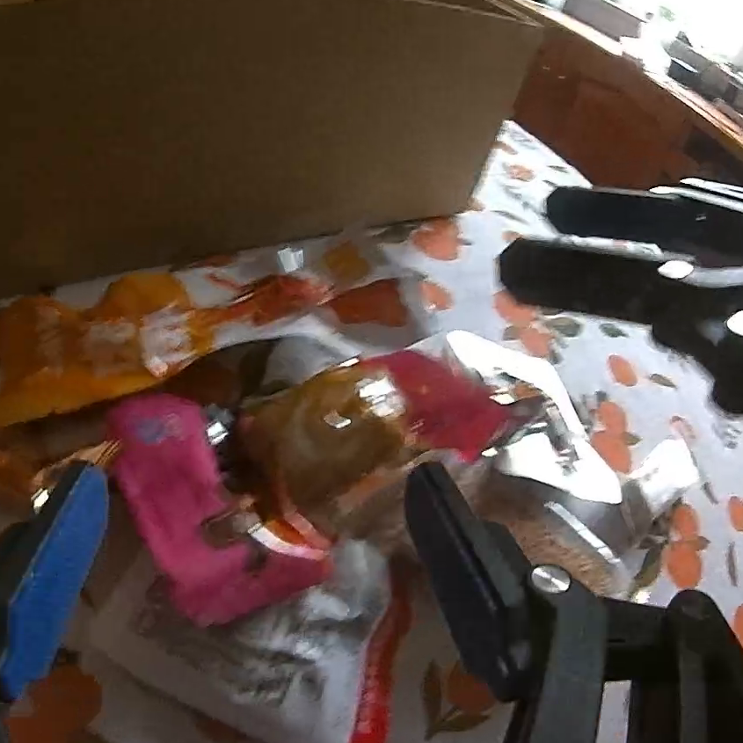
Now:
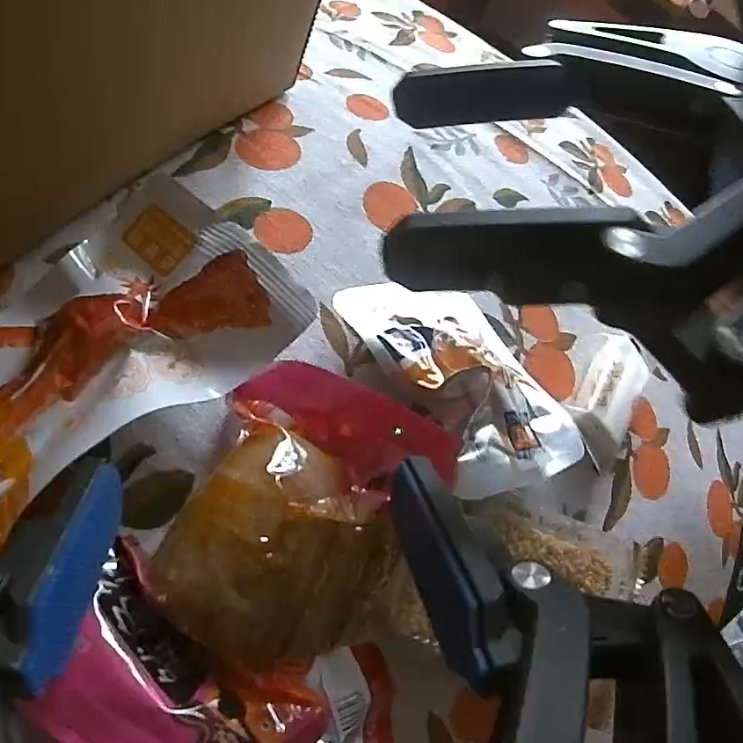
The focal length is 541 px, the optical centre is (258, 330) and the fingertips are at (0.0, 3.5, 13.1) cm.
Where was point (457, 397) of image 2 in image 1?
[519, 414]
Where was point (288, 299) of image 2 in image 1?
[421, 321]
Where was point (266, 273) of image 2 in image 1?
[412, 301]
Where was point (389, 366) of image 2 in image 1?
[475, 380]
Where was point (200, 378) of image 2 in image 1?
[350, 345]
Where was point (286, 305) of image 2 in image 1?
[418, 322]
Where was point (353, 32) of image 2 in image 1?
[524, 189]
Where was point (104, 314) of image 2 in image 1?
[297, 286]
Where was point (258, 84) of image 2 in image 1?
[436, 197]
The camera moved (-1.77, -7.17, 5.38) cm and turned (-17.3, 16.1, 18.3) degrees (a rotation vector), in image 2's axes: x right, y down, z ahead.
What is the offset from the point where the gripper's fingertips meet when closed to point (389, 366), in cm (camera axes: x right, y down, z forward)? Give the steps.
In image 1: (475, 380)
Lens distortion: small
Corrected for the turn = (475, 380) rotated by (17.3, -16.1, -18.3) degrees = (297, 173)
Disparity in y = 173 - 366 = -193 px
Pixels from centre = 173 - 330 = -157 px
Depth = (focal length * move down - pixels from centre * move ahead) / disparity = (541 * (-7.17) - (-157) * 5.38) / (-193) = (-3878.97 - (-844.66)) / (-193) = -3034.31 / (-193) = 15.7 cm
Right of the camera = (x - centre x) * depth / focal length = (389 - 258) * 15.7 / 541 = 3.8 cm
Down from the camera = (y - centre y) * depth / focal length = (366 - 330) * 15.7 / 541 = 1.0 cm
From the fingertips = (right, down, depth) - fingertips = (3.8, 1.0, 15.7) - (0.0, 3.5, 13.1) = (3.8, -2.5, 2.6) cm
Would the fingertips close on that exact spot? no
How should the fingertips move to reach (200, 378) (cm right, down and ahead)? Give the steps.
In image 1: (350, 345)
Lens distortion: small
Corrected for the turn = (350, 345) rotated by (17.3, -16.1, -18.3) degrees = (172, 174)
Disparity in y = 174 - 378 = -204 px
Pixels from centre = 174 - 330 = -156 px
Depth = (focal length * move down - pixels from centre * move ahead) / disparity = (541 * (-7.17) - (-156) * 5.38) / (-204) = (-3878.97 - (-839.28)) / (-204) = -3039.69 / (-204) = 14.9 cm
Right of the camera = (x - centre x) * depth / focal length = (200 - 258) * 14.9 / 541 = -1.6 cm
Down from the camera = (y - centre y) * depth / focal length = (378 - 330) * 14.9 / 541 = 1.3 cm
From the fingertips = (right, down, depth) - fingertips = (-1.6, 1.3, 14.9) - (0.0, 3.5, 13.1) = (-1.6, -2.2, 1.8) cm
Would the fingertips close on that exact spot? no
